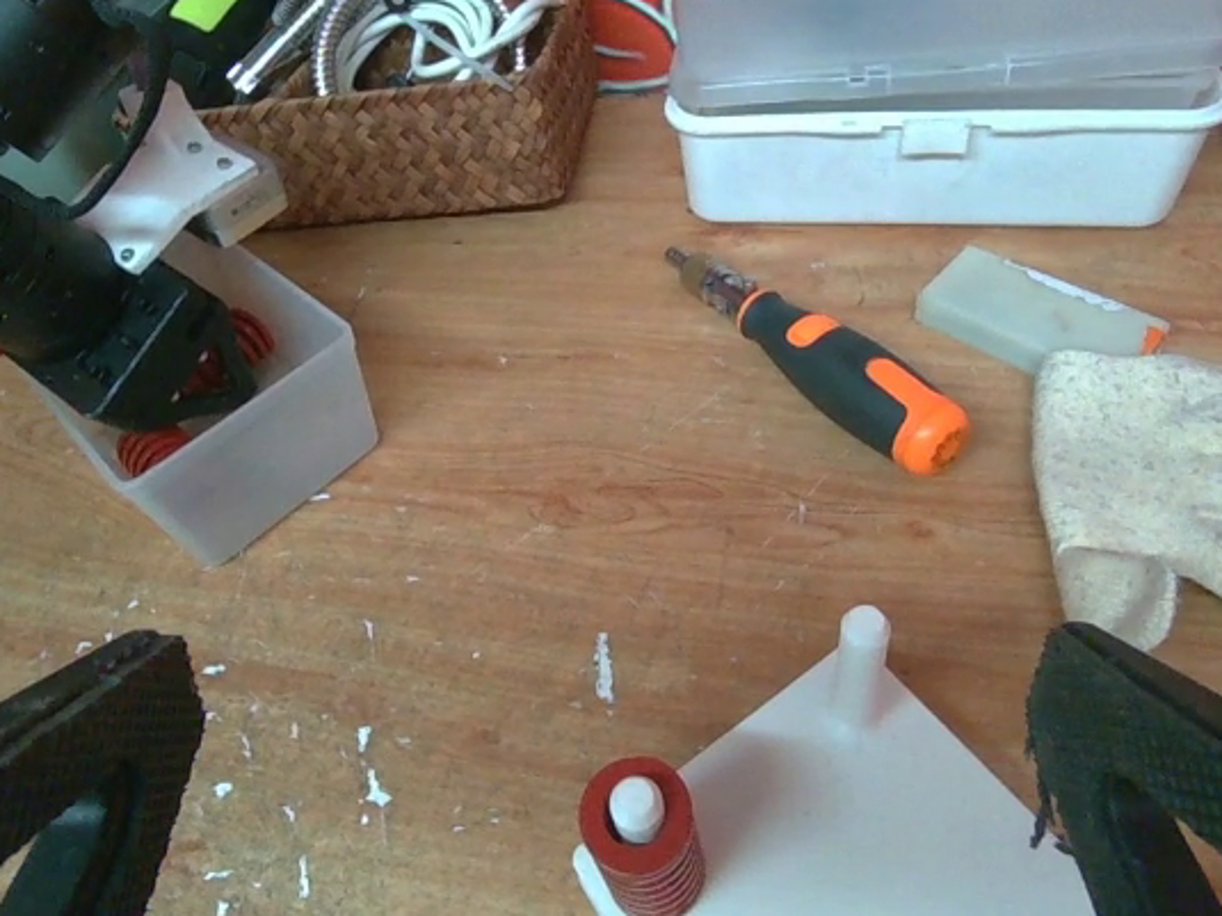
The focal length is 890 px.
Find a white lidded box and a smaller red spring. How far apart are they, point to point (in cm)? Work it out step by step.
White lidded box: at (955, 49), depth ≈ 40.9 cm
Smaller red spring: at (640, 850), depth ≈ 22.1 cm
Offset across the image ≈ 30.9 cm
Depth offset = 40.9 − 22.1 = 18.8 cm
Straight-line distance = √(offset across the image² + depth offset²) = √(30.9² + 18.8²) = 36.2 cm
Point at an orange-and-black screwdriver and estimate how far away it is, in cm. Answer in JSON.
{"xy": [841, 357], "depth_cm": 37.6}
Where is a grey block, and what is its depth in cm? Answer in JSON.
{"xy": [1035, 304], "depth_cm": 40.5}
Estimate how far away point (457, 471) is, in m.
0.403
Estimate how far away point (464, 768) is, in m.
0.308
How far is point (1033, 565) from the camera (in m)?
0.334
